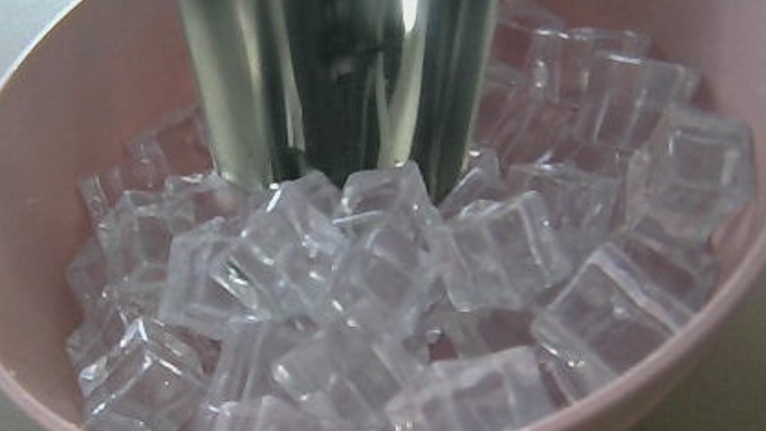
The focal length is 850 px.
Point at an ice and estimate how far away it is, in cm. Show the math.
Pixel: (689, 178)
Edge pixels: (632, 159), (753, 191)
Span in the image = sqrt((753 - 632)^2 + (191 - 159)^2) = 125 px
Real span: about 2.8 cm
Depth = focal length * real span / span in the image = 850 * 2.8 / 125 = 19.0 cm
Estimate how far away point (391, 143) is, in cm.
20.2
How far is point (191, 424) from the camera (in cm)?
19.2
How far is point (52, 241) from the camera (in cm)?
24.3
